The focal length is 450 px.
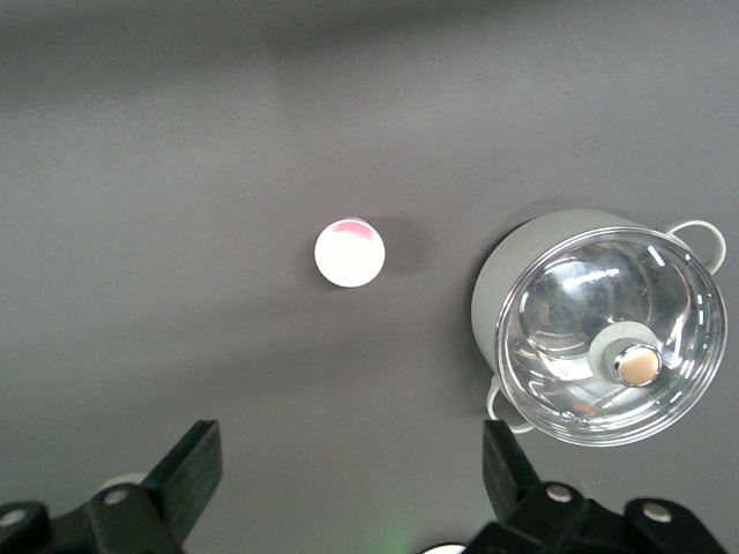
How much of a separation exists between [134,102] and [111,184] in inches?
4.11

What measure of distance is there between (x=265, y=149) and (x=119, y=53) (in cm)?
19.6

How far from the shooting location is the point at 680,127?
539 mm

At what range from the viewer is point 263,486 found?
0.666 metres

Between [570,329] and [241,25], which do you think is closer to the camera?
[241,25]

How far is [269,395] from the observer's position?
62.8 cm

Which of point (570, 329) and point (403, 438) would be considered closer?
point (570, 329)

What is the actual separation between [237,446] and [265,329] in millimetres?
188

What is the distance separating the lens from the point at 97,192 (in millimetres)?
555

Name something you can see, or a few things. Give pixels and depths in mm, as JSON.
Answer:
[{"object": "grey pot", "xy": [514, 260], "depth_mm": 492}]

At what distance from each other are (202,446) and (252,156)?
1.526ft

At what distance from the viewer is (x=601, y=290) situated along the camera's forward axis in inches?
20.94

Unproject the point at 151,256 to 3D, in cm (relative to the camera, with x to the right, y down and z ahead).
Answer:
(-28.6, -2.8, 57.6)

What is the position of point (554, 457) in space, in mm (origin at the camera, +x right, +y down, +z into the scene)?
(270, 266, 658)

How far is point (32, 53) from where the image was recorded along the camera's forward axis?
0.515m

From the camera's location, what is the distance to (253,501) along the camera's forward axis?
673 mm

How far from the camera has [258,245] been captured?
1.883 feet

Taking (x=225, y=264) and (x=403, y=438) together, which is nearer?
(x=225, y=264)
